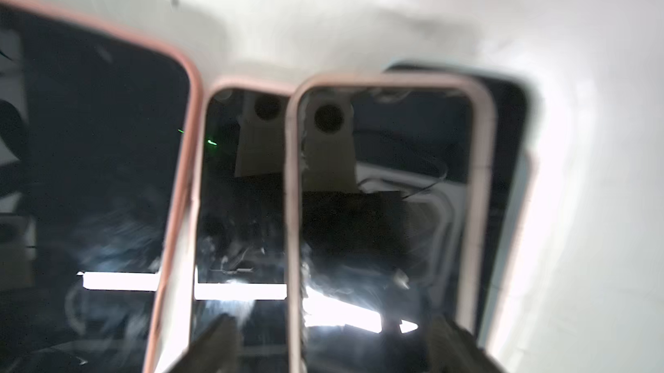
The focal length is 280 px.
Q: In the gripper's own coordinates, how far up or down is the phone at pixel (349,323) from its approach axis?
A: Down by 2.0 centimetres
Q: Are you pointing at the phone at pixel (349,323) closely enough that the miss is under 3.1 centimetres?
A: Yes
